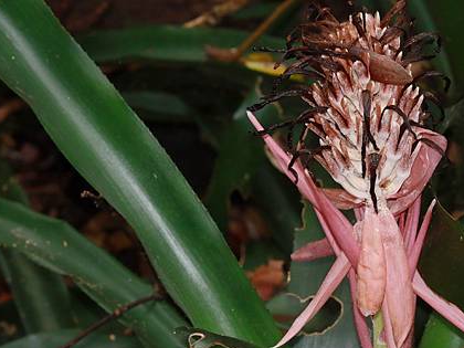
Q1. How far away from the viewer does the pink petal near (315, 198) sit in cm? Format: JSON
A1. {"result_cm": 83.4}

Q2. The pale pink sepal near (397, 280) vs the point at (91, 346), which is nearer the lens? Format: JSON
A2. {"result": "pale pink sepal near (397, 280)"}

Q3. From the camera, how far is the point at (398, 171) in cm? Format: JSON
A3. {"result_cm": 81.6}

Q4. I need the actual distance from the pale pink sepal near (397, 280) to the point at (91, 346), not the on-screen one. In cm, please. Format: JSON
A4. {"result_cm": 42.6}

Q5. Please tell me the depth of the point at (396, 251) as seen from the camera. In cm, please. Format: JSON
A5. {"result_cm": 83.0}

